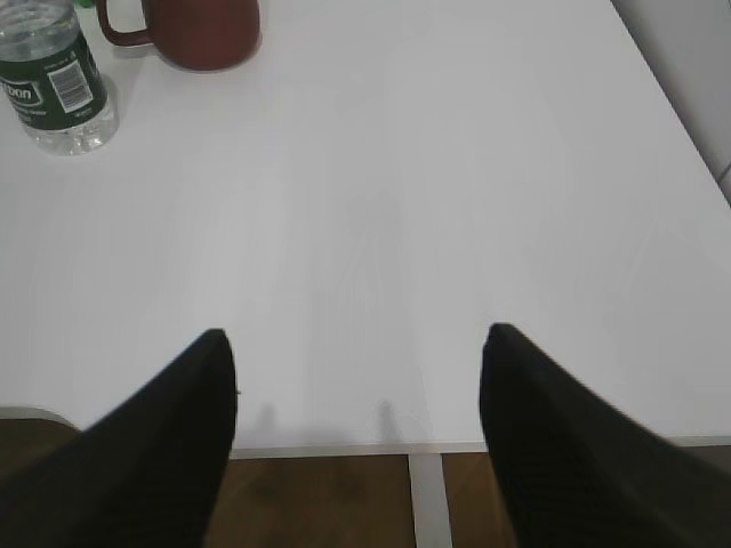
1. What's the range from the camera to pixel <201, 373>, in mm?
97 mm.
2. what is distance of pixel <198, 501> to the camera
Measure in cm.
9.7 cm.
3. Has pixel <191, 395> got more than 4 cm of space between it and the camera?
Yes.
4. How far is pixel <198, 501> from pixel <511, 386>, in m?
0.058 m.
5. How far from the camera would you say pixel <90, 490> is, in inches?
2.6 in.
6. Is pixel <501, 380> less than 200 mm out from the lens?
Yes.
